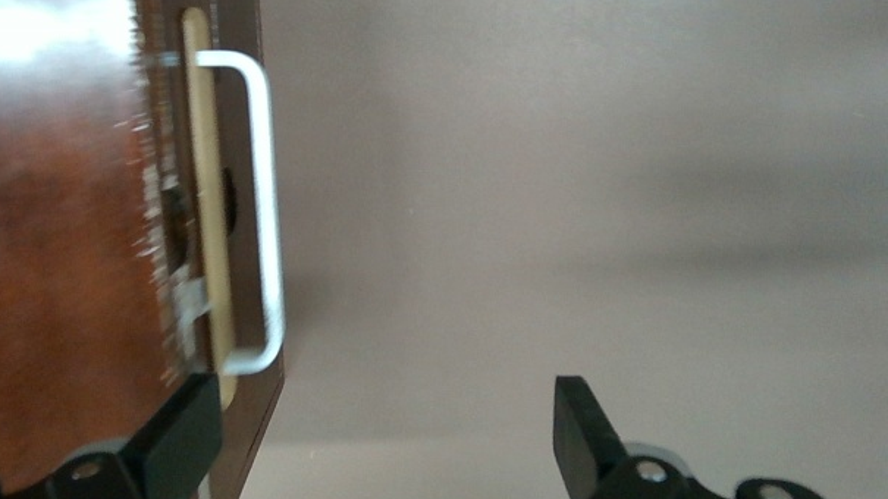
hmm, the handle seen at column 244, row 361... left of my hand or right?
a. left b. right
a
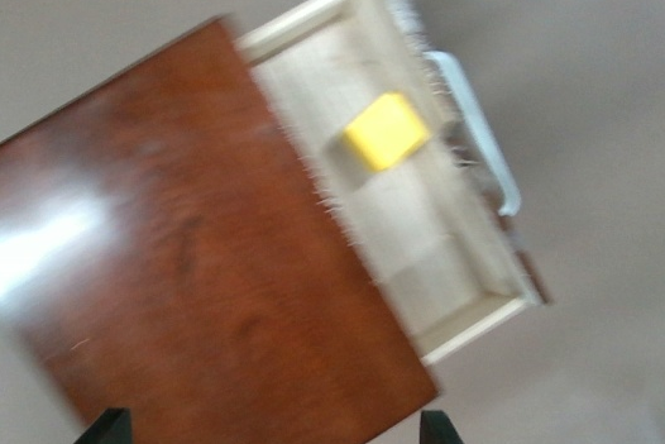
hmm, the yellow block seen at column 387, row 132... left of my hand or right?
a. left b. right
b
